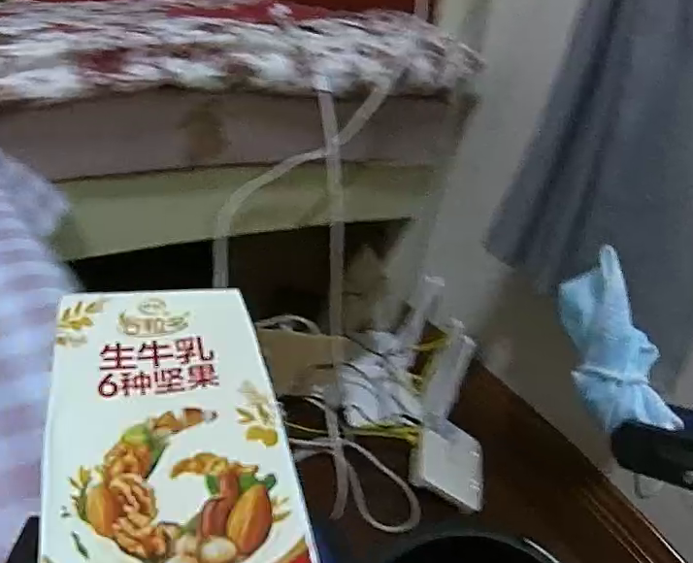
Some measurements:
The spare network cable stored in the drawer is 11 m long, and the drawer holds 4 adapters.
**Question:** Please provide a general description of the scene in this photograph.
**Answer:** A pale carton with red Chinese lettering and pictures of nuts stands in the foreground of an indoor setting. Behind it, white and yellow cables and a white device with upright antenna-like parts lie on a dark brown surface, beside what appears to be a bed. A grey curtain hangs on the right, in front of which a light blue wrapped tip on a black mount is visible.

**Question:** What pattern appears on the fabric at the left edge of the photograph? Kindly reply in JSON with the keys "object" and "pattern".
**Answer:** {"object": "fabric at the left edge", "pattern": "checked"}

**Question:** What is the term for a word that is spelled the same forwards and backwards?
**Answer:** Such a word is called a palindrome.

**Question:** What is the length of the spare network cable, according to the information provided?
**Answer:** 11 m

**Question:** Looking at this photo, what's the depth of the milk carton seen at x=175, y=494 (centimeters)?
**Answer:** 10.3 centimetres

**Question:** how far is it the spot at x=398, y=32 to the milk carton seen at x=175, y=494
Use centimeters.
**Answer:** 82.9 centimetres

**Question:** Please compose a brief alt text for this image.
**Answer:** A nut-themed drink carton stands before a tangle of cables in a domestic room, with a blue-wrapped gripper tip at the right.

